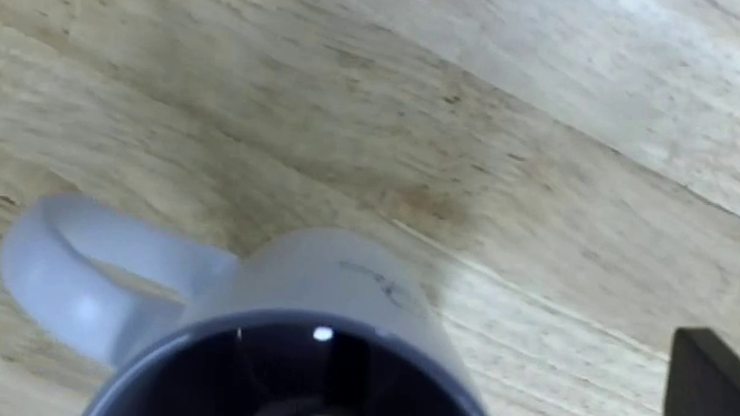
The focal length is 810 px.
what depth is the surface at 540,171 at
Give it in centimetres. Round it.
26
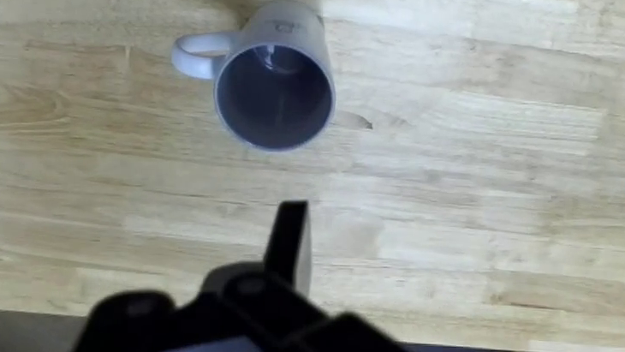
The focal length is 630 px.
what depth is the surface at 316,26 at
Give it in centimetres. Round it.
49
